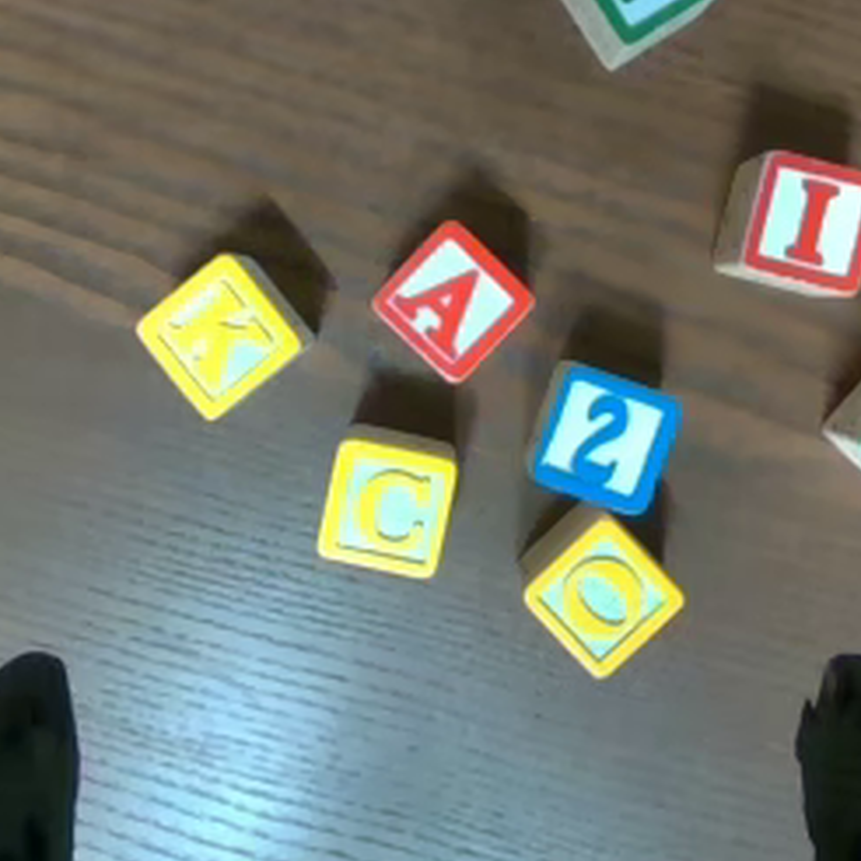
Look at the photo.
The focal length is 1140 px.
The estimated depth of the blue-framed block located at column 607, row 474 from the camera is 276 mm.
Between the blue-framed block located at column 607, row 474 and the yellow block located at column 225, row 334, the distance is 98 mm.
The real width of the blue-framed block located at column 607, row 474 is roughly 31 mm.
